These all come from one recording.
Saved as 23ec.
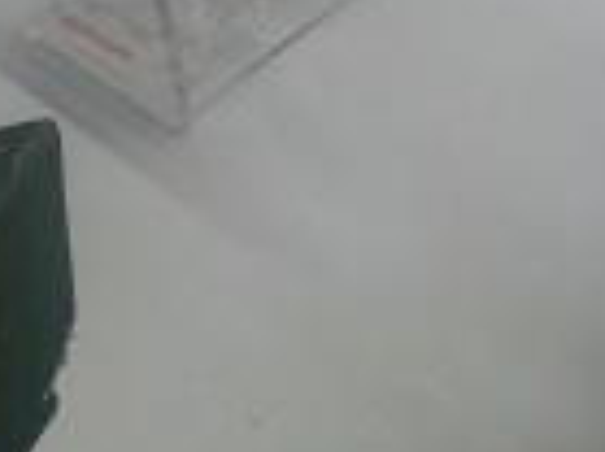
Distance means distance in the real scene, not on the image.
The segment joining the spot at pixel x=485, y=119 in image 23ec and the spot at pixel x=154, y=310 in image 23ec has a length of 11.3 centimeters.
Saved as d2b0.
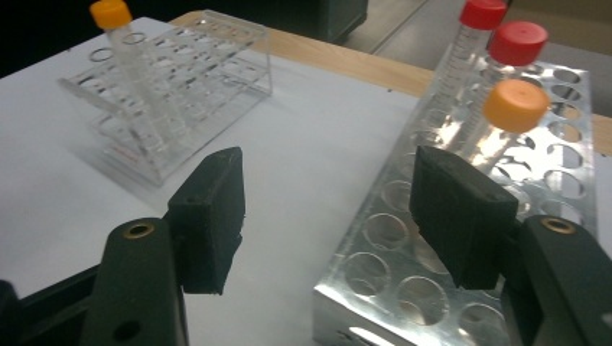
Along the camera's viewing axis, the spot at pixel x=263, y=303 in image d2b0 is 19.5 centimeters out.
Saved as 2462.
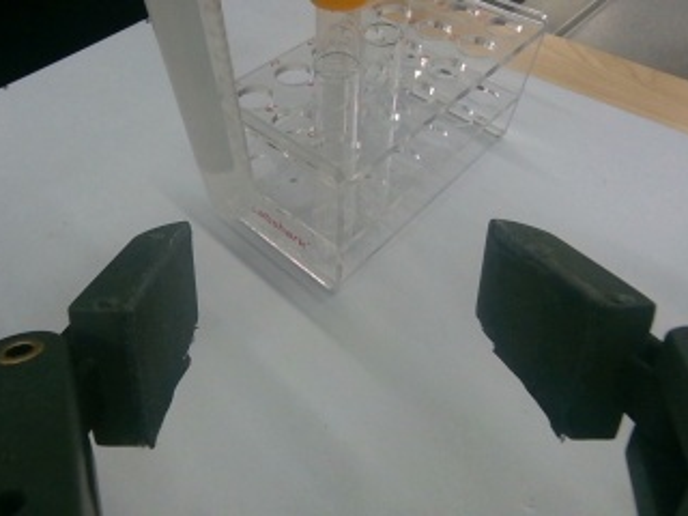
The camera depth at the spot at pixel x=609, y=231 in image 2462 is 25.2 centimeters.
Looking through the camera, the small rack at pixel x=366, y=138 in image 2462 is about 18.5 centimeters away.
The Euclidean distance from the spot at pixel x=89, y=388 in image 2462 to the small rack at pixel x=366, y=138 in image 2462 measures 14.3 centimeters.
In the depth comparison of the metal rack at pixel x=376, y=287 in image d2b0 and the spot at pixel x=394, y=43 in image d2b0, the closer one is the metal rack at pixel x=376, y=287 in image d2b0.
